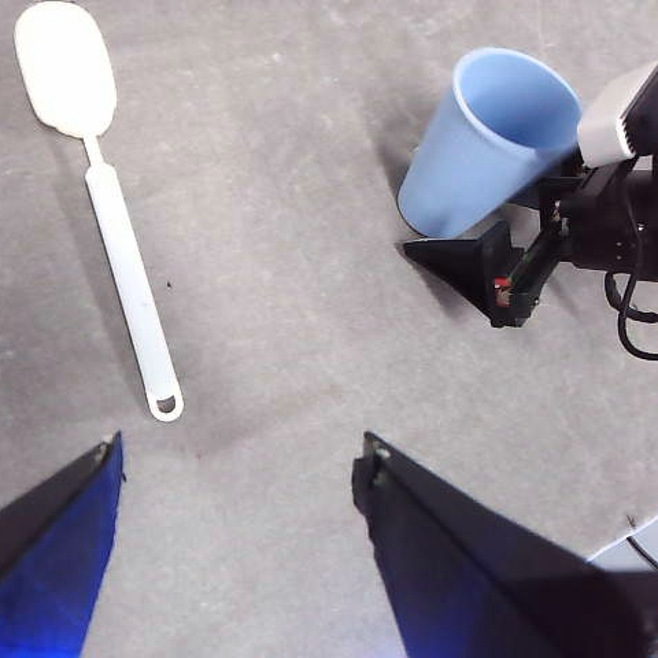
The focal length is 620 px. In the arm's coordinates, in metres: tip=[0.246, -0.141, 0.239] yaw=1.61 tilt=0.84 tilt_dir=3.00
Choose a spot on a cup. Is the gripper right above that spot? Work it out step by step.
Cup: at (479, 151)
Going straight down, the gripper lands at: (159, 579)
Error right in the picture ≈ 0.164 m
Error up in the picture ≈ 0.226 m
Picture right, in the arm's axes = (cos(yaw), sin(yaw)) = (cos(1.61), sin(1.61)) = (-0.039, 0.999)
Picture up, in the arm's axes = (-sin(yaw), cos(yaw)) = (-0.999, -0.039)
Move = error right × picture right + error up × picture up = 0.164 × (-0.039, 0.999) + 0.226 × (-0.999, -0.039) = (-0.232, 0.155) m
New position = tip + move = (0.246, -0.141) + (-0.232, 0.155) = (0.014, 0.014) m
Distance to move = √((-0.232)² + 0.155²) = 0.279 m
Lined up (within 0.02 m)? 0.279 ≥ 0.02, so no
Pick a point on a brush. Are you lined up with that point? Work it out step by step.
Brush: at (119, 247)
Going straight down, the gripper lands at: (159, 579)
Error right in the picture ≈ -0.036 m
Error up in the picture ≈ 0.185 m
Picture right, in the arm's axes = (cos(yaw), sin(yaw)) = (cos(1.61), sin(1.61)) = (-0.039, 0.999)
Picture up, in the arm's axes = (-sin(yaw), cos(yaw)) = (-0.999, -0.039)
Move = error right × picture right + error up × picture up = -0.036 × (-0.039, 0.999) + 0.185 × (-0.999, -0.039) = (-0.183, -0.043) m
New position = tip + move = (0.246, -0.141) + (-0.183, -0.043) = (0.063, -0.184) m
Distance to move = √((-0.183)² + (-0.043)²) = 0.188 m
Lined up (within 0.02 m)? 0.188 ≥ 0.02, so no
